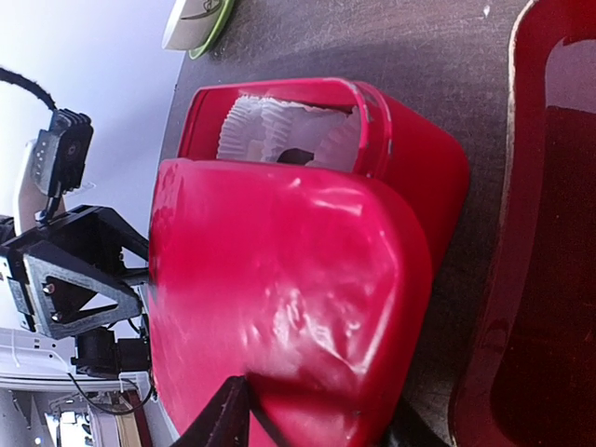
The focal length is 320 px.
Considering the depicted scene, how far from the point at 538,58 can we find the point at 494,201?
2.19 inches

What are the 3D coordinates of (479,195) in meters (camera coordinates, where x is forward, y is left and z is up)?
(0.106, -0.066, 0.010)

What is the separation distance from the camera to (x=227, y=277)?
10.3 centimetres

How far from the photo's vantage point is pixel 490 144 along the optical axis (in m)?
0.102

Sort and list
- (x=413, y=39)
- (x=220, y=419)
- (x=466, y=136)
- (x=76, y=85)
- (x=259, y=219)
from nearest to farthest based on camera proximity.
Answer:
(x=220, y=419), (x=259, y=219), (x=466, y=136), (x=413, y=39), (x=76, y=85)

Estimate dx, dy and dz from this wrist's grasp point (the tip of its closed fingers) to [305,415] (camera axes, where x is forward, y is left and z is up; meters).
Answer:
(-0.022, 0.001, 0.005)

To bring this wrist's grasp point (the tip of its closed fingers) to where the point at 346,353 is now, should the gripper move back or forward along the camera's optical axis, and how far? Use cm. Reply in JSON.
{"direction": "back", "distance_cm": 2.9}

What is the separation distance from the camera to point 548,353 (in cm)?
7.5

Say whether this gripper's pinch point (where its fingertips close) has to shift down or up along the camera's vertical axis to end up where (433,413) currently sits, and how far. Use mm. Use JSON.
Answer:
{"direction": "down", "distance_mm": 26}

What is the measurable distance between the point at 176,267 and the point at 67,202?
54.8cm

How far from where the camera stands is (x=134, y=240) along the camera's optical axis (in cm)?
21.1

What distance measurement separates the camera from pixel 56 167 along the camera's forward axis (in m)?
0.152

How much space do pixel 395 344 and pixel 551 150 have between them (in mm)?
85

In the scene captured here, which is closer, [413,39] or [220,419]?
[220,419]

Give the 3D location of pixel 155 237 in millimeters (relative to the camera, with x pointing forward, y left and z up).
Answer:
(182, 92, -10)

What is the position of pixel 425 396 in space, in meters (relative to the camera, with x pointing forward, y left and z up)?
(0.113, -0.052, -0.074)

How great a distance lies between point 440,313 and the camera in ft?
0.374

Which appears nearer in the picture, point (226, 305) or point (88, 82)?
point (226, 305)

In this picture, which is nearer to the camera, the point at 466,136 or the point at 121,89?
the point at 466,136

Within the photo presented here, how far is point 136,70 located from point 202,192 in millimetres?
587

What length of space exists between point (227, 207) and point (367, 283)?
2.43 inches

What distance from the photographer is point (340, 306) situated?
0.215ft

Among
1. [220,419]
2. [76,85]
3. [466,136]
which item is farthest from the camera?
[76,85]

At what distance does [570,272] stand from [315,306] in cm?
8.2

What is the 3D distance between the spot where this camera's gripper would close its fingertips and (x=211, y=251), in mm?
60

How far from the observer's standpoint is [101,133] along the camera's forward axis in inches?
20.68

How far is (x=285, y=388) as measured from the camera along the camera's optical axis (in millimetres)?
77
